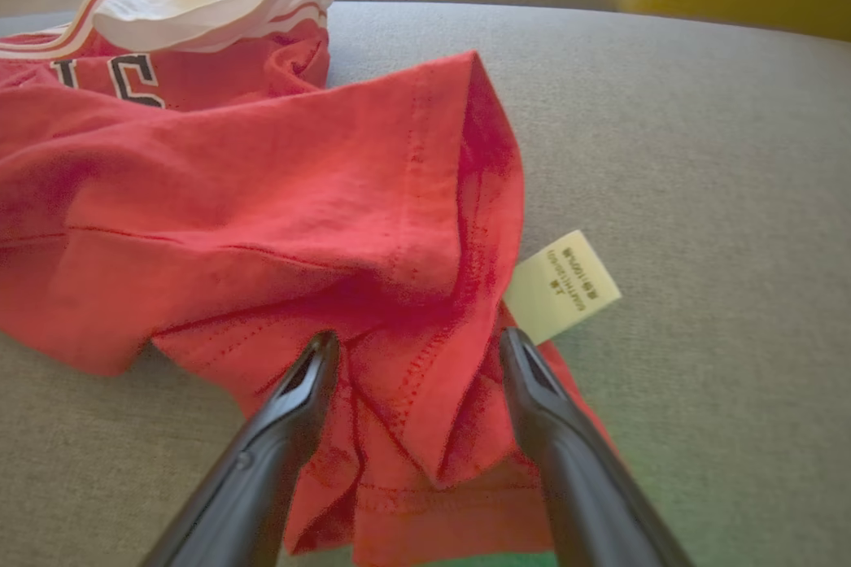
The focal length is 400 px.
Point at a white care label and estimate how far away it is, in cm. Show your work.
Location: (561, 286)
Endpoints: (513, 315), (601, 261)
Span in pixels = √((601 - 513)² + (315 - 261)²) = 103 px
Actual span ≈ 3.0 cm
Depth = focal length · actual span / span in pixels = 400 · 3.0 / 103 = 11.7 cm
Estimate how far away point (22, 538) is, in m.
0.117
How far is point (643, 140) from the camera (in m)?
0.188
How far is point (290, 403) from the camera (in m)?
0.080
